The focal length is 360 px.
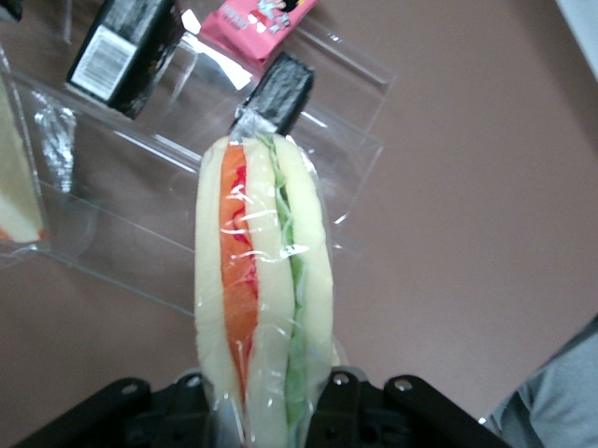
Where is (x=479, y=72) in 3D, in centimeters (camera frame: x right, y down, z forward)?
(18.9, -16.3, 38.3)

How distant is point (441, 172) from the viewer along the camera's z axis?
384 millimetres

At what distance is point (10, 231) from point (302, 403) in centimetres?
15.4

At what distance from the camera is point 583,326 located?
439 millimetres

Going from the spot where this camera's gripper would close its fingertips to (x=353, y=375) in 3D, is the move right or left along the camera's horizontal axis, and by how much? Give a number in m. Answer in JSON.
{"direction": "right", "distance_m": 0.025}

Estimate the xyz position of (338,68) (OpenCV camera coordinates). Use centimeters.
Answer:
(3.5, -15.3, 35.2)

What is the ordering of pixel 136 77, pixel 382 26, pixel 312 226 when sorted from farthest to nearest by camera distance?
pixel 382 26 → pixel 136 77 → pixel 312 226

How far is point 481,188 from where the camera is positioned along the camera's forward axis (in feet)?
1.295

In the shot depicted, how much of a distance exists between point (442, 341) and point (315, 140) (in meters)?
0.262

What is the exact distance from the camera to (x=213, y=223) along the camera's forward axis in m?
0.122

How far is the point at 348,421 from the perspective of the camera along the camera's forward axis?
82mm

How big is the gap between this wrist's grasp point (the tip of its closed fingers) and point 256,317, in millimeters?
51

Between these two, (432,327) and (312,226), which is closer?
(312,226)

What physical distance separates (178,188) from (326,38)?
20.2 centimetres

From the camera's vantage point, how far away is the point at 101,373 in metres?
0.334

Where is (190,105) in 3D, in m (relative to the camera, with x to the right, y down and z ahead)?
(-0.103, -0.109, 0.327)

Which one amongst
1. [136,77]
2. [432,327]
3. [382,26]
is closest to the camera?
[136,77]

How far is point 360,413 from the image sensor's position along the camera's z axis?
0.293 feet

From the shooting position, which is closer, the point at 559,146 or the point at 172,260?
the point at 172,260

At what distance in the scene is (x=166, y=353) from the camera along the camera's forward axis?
34.4cm

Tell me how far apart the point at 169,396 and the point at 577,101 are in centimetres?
50.7

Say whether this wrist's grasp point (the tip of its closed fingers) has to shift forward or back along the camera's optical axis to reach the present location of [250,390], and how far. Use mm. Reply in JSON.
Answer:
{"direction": "back", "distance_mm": 51}

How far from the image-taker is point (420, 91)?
371 millimetres

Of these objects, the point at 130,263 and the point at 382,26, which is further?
the point at 382,26

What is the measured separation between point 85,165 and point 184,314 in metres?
0.161

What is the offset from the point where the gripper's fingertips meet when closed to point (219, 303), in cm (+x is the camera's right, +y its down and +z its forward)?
(-1.7, -2.8, -4.2)

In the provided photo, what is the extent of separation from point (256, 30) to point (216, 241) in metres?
0.215
